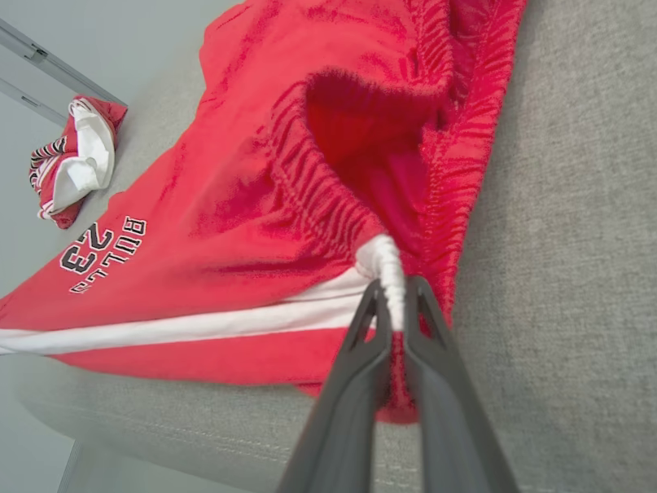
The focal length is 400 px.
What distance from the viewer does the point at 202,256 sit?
183 mm

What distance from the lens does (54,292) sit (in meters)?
0.276

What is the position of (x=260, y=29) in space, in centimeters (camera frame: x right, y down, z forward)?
(-4.6, -14.8, 28.6)

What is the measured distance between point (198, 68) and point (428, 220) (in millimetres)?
340

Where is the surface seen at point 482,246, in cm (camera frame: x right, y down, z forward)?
(5.1, 0.0, 12.8)

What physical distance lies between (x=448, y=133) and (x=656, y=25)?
71 millimetres

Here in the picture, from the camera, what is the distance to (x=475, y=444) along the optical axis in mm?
57

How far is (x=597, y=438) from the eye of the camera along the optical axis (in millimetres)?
93

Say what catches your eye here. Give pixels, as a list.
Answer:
- garment [252, 187]

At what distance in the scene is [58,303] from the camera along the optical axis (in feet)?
0.860

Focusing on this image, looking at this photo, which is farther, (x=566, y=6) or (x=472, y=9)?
(x=472, y=9)

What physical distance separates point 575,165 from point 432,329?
0.073m

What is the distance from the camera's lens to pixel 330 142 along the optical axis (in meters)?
0.151

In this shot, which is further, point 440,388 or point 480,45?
point 480,45

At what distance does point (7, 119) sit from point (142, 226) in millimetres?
938

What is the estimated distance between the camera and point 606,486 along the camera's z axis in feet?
0.295

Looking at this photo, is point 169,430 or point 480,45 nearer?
point 480,45

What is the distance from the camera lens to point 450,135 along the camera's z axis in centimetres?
14.3
